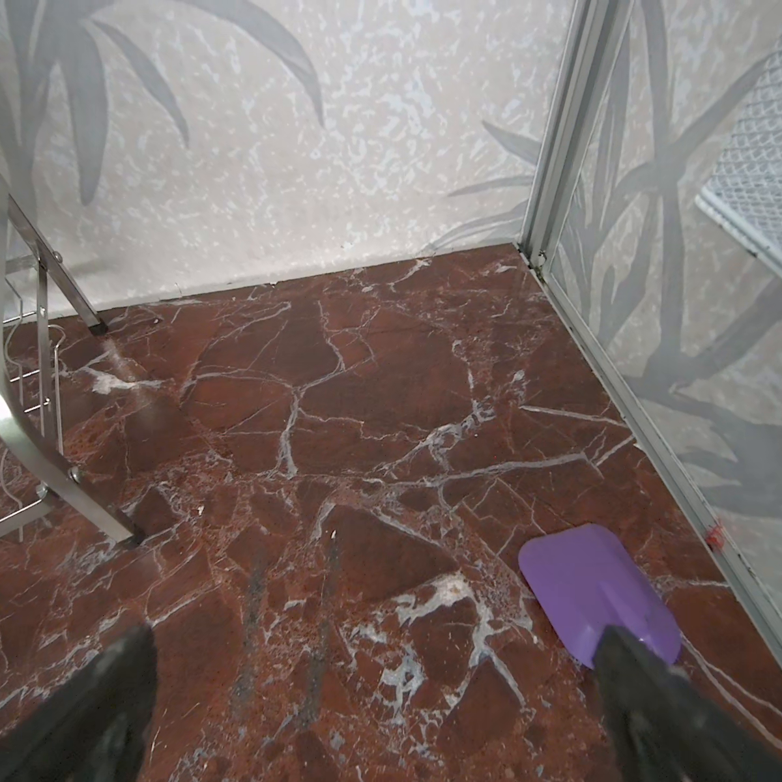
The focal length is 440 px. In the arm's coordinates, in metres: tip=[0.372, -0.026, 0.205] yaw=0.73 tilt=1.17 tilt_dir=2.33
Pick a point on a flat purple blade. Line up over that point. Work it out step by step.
Flat purple blade: at (594, 595)
Spot straight below the gripper: (388, 734)
Gap right in the image ≈ 0.128 m
Gap up in the image ≈ 0.062 m
Image right, in the arm's axes = (cos(yaw), sin(yaw)) = (cos(0.73), sin(0.73)) = (0.745, 0.667)
Image up, in the arm's axes = (-sin(yaw), cos(yaw)) = (-0.667, 0.745)
Move = gap right × image right + gap up × image up = 0.128 × (0.745, 0.667) + 0.062 × (-0.667, 0.745) = (0.054, 0.132) m
Target = tip + move = (0.372, -0.026) + (0.054, 0.132) = (0.426, 0.106) m
Distance to move = √(0.054² + 0.132²) = 0.143 m
Lined up before the move (within 0.02 m)? 0.143 ≥ 0.02, so no
